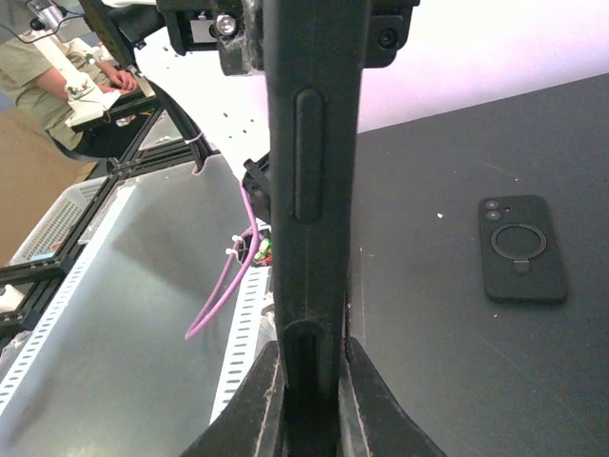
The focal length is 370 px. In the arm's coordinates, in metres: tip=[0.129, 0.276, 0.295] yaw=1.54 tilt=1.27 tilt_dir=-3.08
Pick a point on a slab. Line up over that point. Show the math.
Slab: at (524, 249)
Spot straight below the gripper: below the picture
Offset right in the picture ≈ 0.166 m
Offset up in the picture ≈ 0.233 m
Picture right, in the arm's axes = (cos(yaw), sin(yaw)) = (cos(1.54), sin(1.54)) = (0.031, 1.000)
Picture up, in the arm's axes = (-sin(yaw), cos(yaw)) = (-1.000, 0.031)
Move = offset right · picture right + offset up · picture up = 0.166 · (0.031, 1.000) + 0.233 · (-1.000, 0.031) = (-0.228, 0.173) m
Goal = tip + move = (0.129, 0.276) + (-0.228, 0.173) = (-0.099, 0.449) m
Length of the move = √((-0.228)² + 0.173²) = 0.286 m
Lined up before moving (within 0.02 m)? 0.286 ≥ 0.02, so no
